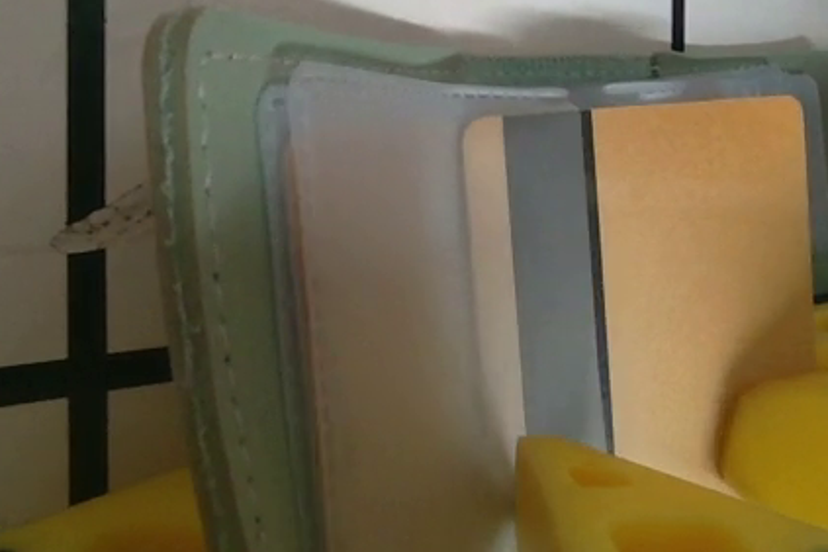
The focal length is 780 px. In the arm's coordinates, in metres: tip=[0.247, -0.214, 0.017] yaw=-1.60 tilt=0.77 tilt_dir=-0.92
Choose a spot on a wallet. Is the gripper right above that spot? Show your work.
Wallet: pixel (355, 380)
Going straight down, the gripper lands at: (417, 470)
Error right in the image ≈ -0.016 m
Error up in the image ≈ 0.016 m
Image right, in the arm's axes = (cos(yaw), sin(yaw)) = (cos(-1.60), sin(-1.60)) = (-0.029, -1.000)
Image up, in the arm's axes = (-sin(yaw), cos(yaw)) = (1.000, -0.029)
Move = error right × image right + error up × image up = -0.016 × (-0.029, -1.000) + 0.016 × (1.000, -0.029) = (0.016, 0.016) m
New position = tip + move = (0.247, -0.214) + (0.016, 0.016) = (0.263, -0.198) m
Distance to move = √(0.016² + 0.016²) = 0.023 m
Lined up (within 0.02 m)? 0.023 ≥ 0.02, so no
